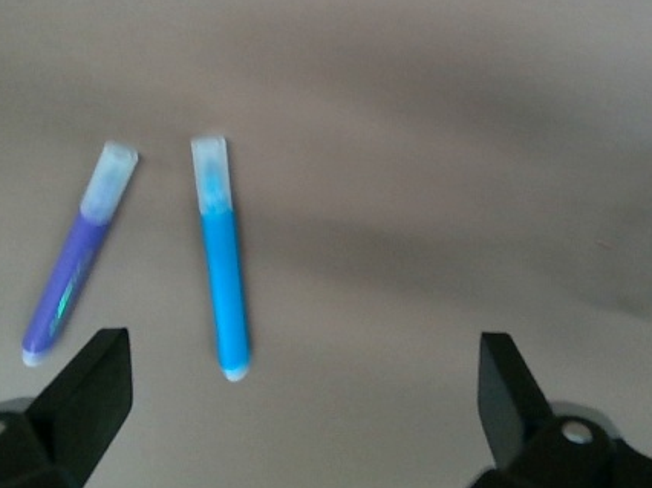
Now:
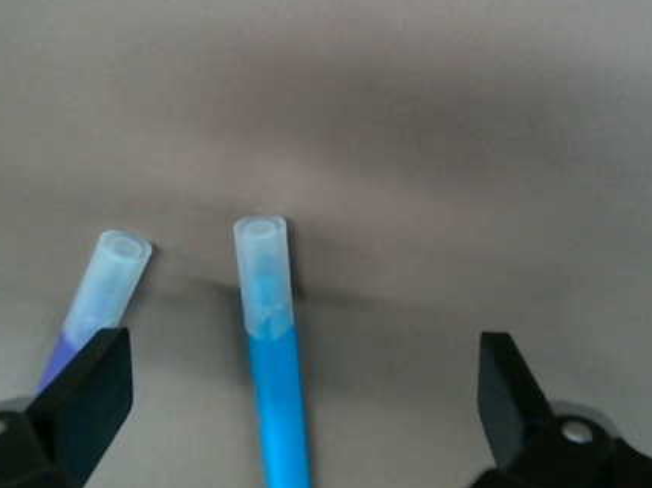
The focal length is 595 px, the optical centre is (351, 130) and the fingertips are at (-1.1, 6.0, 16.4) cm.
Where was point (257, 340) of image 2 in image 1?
[207, 216]
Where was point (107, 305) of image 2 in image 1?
[108, 192]
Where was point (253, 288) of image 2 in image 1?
[203, 185]
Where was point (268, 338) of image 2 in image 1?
[214, 216]
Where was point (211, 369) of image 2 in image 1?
[182, 234]
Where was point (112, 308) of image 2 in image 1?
[111, 194]
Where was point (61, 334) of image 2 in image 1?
[78, 211]
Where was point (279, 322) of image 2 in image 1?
[221, 205]
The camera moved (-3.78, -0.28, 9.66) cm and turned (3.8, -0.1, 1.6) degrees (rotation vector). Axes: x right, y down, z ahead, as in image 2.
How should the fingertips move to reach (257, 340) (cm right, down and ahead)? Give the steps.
Match in image 1: (207, 216)
Lens distortion: small
With the camera's turn undone = (207, 216) rotated by (-3.8, 0.1, -1.6) degrees = (209, 261)
Disparity in y = 261 - 340 = -79 px
Pixels from centre = 261 - 130 = 131 px
Depth = (focal length · move down - pixels from centre · move ahead) / disparity = (595 · (-0.28) - 131 · 9.66) / (-79) = (-166.6 - 1265.46) / (-79) = -1432.06 / (-79) = 18.1 cm
Right of the camera = (x - centre x) · depth / focal length = (257 - 351) · 18.1 / 595 = -2.9 cm
Down from the camera = (y - centre y) · depth / focal length = (340 - 130) · 18.1 / 595 = 6.4 cm
Offset = (right, down, depth) - fingertips = (-2.9, 6.4, 18.1) - (-1.1, 6.0, 16.4) = (-1.8, 0.4, 1.7) cm
Between the fingers? no
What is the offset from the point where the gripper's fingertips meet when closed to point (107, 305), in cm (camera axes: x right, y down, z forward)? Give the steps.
Match in image 1: (108, 192)
Lens distortion: small
With the camera's turn undone = (108, 192) rotated by (-3.8, 0.1, -1.6) degrees = (109, 239)
Disparity in y = 239 - 305 = -66 px
Pixels from centre = 239 - 130 = 109 px
Depth = (focal length · move down - pixels from centre · move ahead) / disparity = (595 · (-0.28) - 109 · 9.66) / (-66) = (-166.6 - 1052.94) / (-66) = -1219.54 / (-66) = 18.5 cm
Right of the camera = (x - centre x) · depth / focal length = (107 - 351) · 18.5 / 595 = -7.6 cm
Down from the camera = (y - centre y) · depth / focal length = (305 - 130) · 18.5 / 595 = 5.4 cm
Offset = (right, down, depth) - fingertips = (-7.6, 5.4, 18.5) - (-1.1, 6.0, 16.4) = (-6.5, -0.6, 2.1) cm
Between the fingers? no
